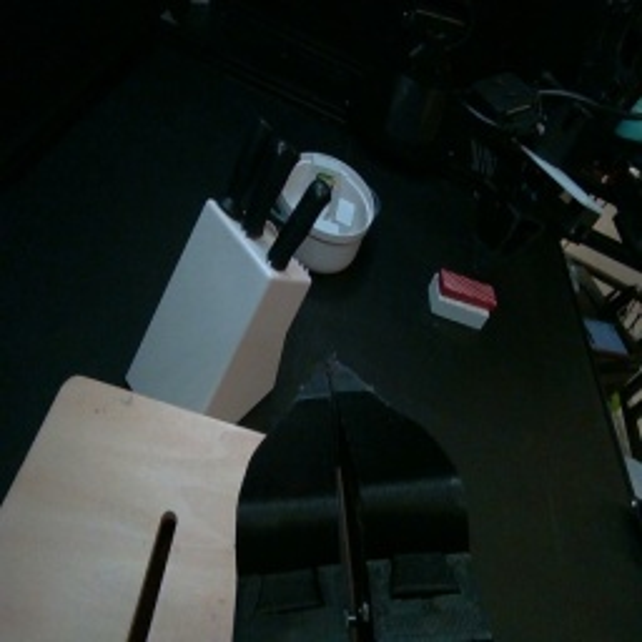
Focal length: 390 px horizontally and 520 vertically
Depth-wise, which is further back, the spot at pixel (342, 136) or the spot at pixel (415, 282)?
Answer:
spot at pixel (342, 136)
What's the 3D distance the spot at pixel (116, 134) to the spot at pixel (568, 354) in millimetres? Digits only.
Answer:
629
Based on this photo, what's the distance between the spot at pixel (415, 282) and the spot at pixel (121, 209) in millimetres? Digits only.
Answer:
355
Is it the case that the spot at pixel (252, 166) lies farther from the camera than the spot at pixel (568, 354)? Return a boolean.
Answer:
false
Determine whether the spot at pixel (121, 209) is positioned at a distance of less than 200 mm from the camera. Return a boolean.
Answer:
false
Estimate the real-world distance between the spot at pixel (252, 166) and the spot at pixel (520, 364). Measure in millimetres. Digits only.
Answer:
388
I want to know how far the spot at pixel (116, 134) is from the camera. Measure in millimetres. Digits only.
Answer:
491
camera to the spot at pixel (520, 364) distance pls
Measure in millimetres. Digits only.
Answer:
492
